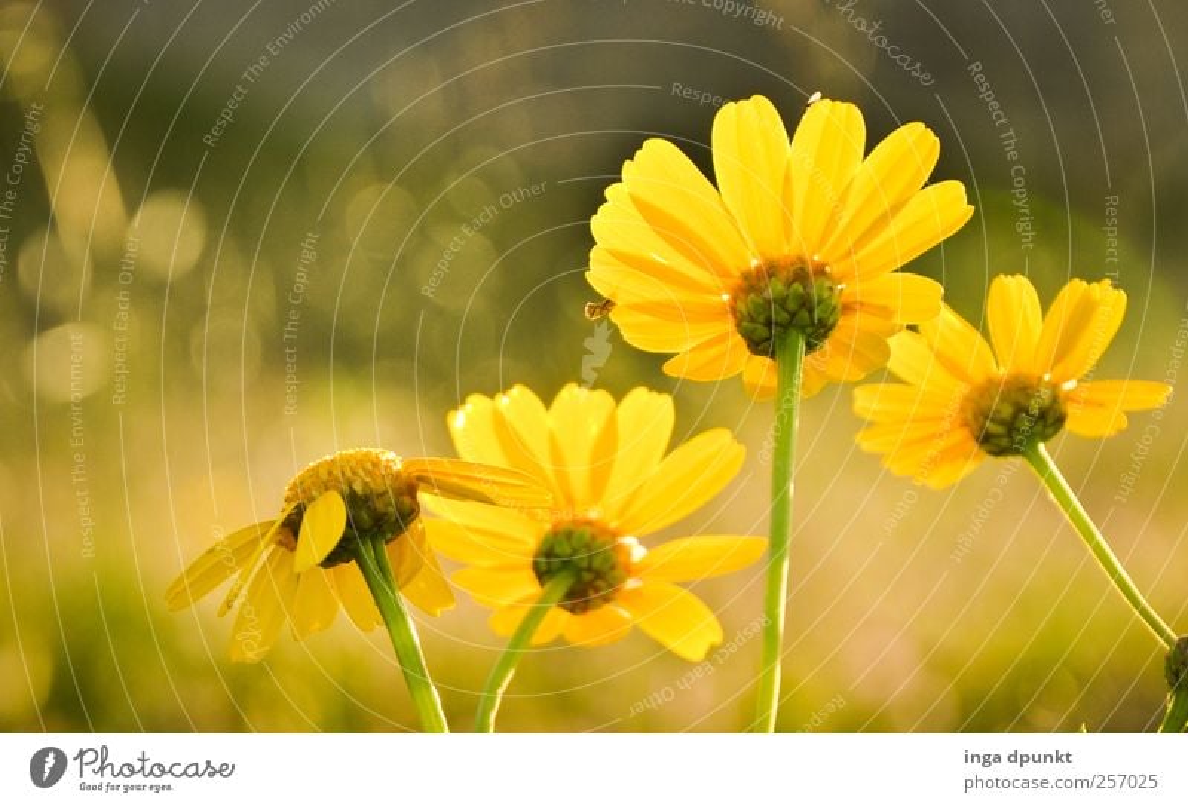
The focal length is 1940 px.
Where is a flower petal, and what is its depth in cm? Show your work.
Pixel: (753, 171)
Edge pixels: (743, 101), (767, 257)
Span in the image = √((767 - 743)² + (257 - 101)²) = 158 px
True span ≈ 1.7 cm
Distance = focal length · true span / span in the image = 1940 · 1.7 / 158 = 20.9 cm
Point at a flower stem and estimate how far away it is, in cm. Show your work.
Pixel: (778, 523)
Edge pixels: (767, 731), (793, 330)
Span in the image = √((793 - 767)² + (731 - 330)²) = 402 px
True span ≈ 4.2 cm
Distance = focal length · true span / span in the image = 1940 · 4.2 / 402 = 20.3 cm
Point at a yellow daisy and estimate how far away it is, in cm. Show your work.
Pixel: (774, 244)
Edge pixels: (590, 282), (970, 208)
Span in the image = √((970 - 590)² + (282 - 208)²) = 387 px
True span ≈ 4.2 cm
Distance = focal length · true span / span in the image = 1940 · 4.2 / 387 = 21.1 cm
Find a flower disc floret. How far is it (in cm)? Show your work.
Pixel: (360, 495)
Edge pixels: (281, 524), (416, 487)
Span in the image = √((416 - 281)² + (524 - 487)²) = 140 px
True span ≈ 1.5 cm
Distance = focal length · true span / span in the image = 1940 · 1.5 / 140 = 20.8 cm
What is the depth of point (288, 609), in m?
0.21
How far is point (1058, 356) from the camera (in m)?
0.23
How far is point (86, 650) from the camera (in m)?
0.27
